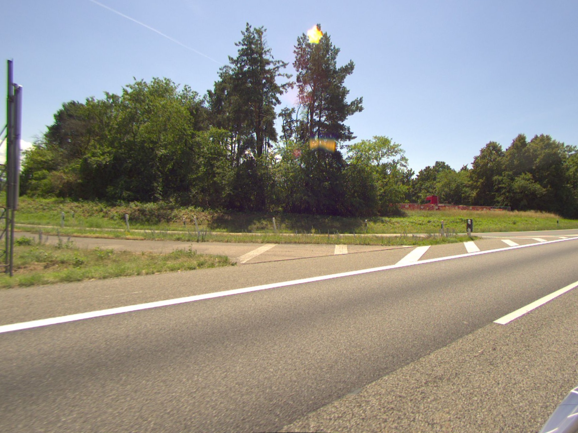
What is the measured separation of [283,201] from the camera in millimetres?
34250

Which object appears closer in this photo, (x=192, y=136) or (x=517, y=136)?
(x=192, y=136)

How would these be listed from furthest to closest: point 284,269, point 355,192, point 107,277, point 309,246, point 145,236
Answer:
point 355,192 > point 145,236 > point 309,246 > point 284,269 > point 107,277

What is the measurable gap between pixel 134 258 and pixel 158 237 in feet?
21.5

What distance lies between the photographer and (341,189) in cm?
3378

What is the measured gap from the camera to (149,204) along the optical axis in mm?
33380

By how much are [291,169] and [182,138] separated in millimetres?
13697

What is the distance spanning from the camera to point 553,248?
14.5 metres

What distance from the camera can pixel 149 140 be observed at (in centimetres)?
4073

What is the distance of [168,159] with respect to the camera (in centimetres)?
4346

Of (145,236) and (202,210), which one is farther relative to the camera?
(202,210)

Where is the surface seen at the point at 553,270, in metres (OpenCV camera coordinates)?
(6.78, 1.34, 9.09)

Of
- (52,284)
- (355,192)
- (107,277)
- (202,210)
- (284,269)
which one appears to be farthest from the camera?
(355,192)

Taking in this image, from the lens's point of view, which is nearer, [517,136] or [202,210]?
[202,210]

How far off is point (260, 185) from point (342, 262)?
24.7m

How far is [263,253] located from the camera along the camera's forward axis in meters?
11.7

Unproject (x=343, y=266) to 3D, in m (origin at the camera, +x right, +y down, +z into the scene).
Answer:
(1.43, 1.27, 9.41)

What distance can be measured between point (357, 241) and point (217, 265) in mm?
8394

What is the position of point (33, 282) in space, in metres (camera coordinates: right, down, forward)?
(-4.95, 1.24, 7.05)

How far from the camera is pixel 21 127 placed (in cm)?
780

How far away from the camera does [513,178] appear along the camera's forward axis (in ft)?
243

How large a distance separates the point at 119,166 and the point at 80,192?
233 inches

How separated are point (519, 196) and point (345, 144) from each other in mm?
56795
